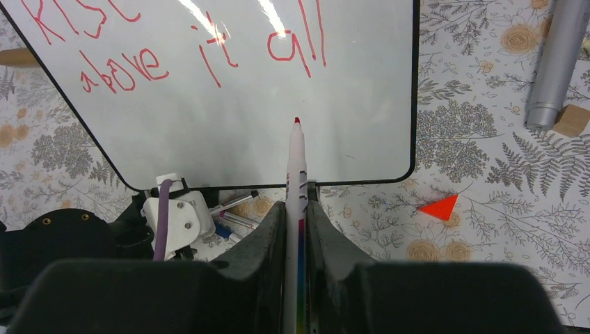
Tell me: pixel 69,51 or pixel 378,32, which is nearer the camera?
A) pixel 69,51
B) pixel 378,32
B
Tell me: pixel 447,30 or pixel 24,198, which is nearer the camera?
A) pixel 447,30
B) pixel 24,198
A
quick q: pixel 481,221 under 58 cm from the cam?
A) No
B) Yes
B
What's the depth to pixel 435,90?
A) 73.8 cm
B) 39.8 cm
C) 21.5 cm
B
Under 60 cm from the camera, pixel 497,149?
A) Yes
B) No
A
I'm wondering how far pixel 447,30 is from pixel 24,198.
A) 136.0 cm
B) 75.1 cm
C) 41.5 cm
B
